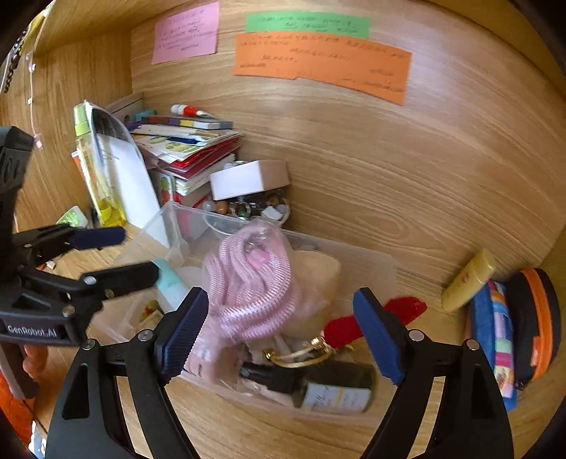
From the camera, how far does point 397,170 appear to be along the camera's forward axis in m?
0.216

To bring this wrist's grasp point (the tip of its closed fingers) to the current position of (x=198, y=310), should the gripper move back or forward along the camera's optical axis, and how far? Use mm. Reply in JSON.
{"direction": "back", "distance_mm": 34}

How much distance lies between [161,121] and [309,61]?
0.213 metres

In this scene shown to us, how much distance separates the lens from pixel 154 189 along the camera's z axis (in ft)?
0.790

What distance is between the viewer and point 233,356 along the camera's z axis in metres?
0.138

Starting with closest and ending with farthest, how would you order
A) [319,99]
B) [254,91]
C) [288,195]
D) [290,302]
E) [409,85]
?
[290,302]
[409,85]
[319,99]
[254,91]
[288,195]

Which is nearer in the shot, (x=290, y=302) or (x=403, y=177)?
(x=290, y=302)

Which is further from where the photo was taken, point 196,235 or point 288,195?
point 288,195

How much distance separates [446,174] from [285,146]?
0.201 metres

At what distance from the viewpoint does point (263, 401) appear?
104mm

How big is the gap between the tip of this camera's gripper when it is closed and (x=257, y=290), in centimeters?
1.5

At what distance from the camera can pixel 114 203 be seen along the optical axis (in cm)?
27.6

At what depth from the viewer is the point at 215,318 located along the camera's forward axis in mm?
124

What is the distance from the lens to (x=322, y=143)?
23.9cm

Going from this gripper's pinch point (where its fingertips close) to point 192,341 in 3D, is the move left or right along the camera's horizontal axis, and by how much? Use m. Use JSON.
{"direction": "left", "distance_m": 0.039}

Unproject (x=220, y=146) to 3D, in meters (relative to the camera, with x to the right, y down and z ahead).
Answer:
(-0.071, -0.107, 0.242)

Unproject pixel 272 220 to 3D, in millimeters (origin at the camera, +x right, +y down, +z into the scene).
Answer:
(-8, -17, 253)

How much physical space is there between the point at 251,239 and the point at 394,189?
0.574 feet

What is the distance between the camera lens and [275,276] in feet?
0.452

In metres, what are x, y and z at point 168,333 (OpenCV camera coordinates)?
(-0.043, 0.038, 0.071)

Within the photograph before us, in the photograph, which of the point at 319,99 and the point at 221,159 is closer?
the point at 319,99

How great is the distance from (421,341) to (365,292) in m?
0.041

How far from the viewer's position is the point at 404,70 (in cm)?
14.4

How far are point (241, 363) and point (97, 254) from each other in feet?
0.950

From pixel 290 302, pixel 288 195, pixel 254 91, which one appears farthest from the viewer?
pixel 288 195

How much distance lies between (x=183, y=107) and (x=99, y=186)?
0.573 ft

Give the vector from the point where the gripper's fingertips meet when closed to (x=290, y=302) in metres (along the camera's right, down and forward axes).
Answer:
(0.006, 0.005, 0.002)
